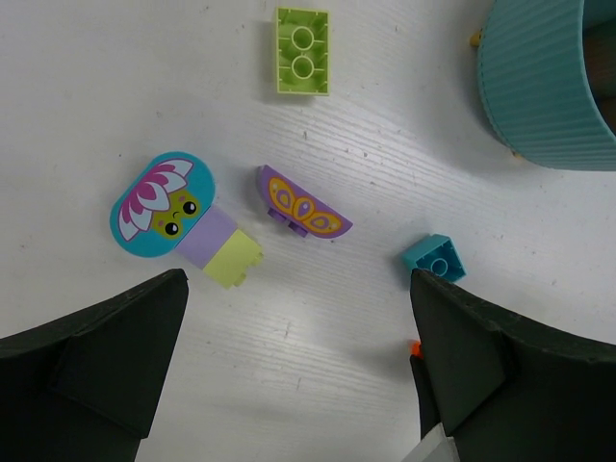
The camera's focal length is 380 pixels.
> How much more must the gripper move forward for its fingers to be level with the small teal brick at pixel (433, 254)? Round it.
7cm
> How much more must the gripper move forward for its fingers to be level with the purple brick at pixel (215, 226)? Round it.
6cm
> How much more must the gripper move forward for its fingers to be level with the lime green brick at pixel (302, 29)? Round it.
15cm
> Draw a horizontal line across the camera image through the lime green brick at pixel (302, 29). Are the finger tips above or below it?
below
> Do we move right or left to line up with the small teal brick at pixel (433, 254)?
right
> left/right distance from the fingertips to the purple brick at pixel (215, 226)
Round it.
left: 5cm
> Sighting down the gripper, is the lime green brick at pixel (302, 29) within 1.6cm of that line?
no
